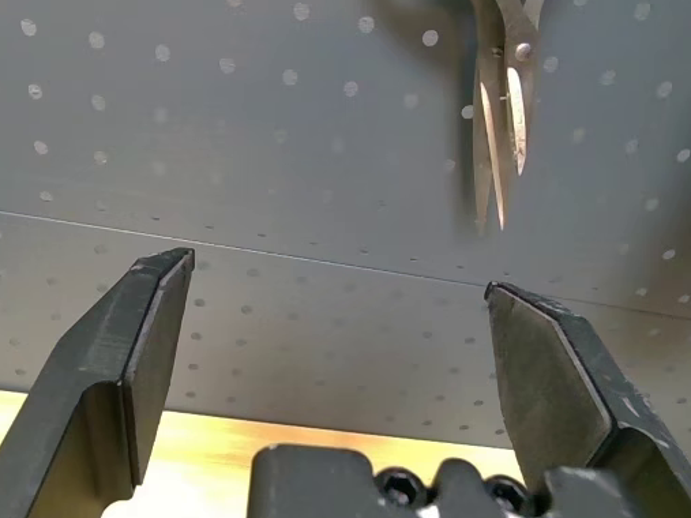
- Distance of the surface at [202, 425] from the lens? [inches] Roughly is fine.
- Roughly 12 in from the viewpoint.
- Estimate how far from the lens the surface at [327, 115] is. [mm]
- About 202 mm from the camera.
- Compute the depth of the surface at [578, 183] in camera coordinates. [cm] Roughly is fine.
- 23 cm or so.
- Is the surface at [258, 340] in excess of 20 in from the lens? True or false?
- false
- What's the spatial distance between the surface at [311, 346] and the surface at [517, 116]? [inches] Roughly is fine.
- Around 6 in, point to point.
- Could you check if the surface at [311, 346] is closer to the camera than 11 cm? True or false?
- false
